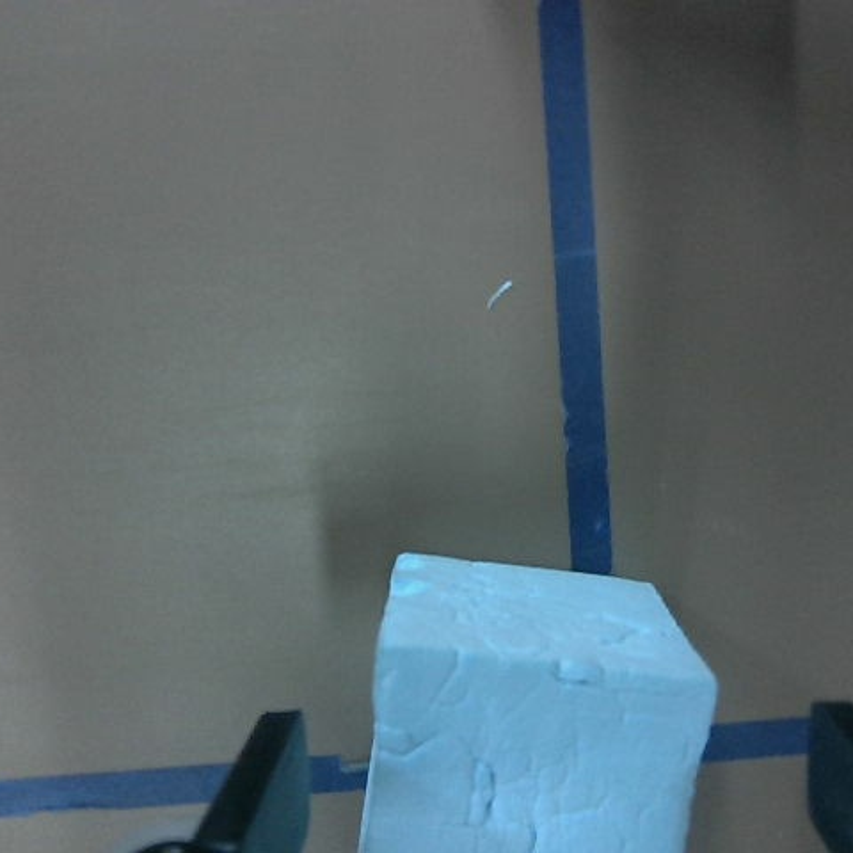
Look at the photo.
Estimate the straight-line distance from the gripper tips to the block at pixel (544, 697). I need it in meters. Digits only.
0.022

